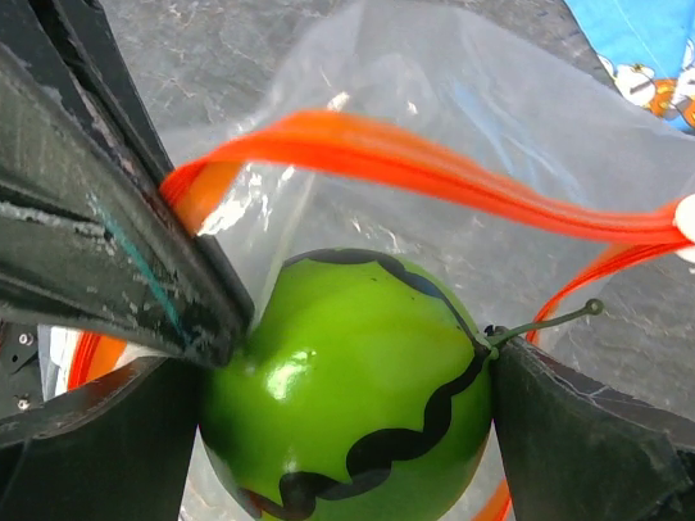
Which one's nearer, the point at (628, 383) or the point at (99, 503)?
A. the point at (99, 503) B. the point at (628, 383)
A.
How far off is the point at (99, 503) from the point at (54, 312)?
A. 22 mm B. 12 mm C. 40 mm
C.
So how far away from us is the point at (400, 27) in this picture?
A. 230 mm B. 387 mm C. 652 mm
B.
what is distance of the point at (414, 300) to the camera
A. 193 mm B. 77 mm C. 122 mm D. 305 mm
C.
